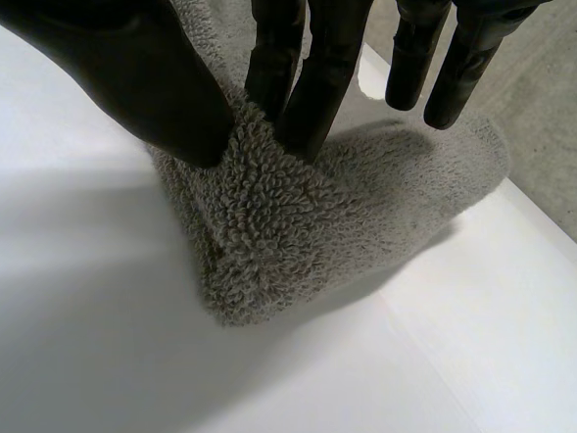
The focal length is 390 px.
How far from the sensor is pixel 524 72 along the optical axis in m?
0.59

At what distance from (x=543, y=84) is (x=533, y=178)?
14.2cm

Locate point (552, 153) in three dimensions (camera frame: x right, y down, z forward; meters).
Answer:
(0.398, -0.096, 0.579)

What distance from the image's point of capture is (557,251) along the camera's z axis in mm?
484

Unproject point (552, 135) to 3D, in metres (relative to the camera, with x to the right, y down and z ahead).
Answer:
(0.398, -0.122, 0.576)

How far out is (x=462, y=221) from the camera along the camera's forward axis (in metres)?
0.41

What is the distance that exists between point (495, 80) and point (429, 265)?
1.450ft

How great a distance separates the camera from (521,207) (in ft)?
1.75

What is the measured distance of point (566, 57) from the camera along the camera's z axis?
559 millimetres

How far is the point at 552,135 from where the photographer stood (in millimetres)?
577

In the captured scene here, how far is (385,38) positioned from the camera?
2.433 feet

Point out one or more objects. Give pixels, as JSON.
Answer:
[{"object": "terry cloth", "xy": [271, 227]}]

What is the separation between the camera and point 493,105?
2.056 ft

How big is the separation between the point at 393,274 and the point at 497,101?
466mm
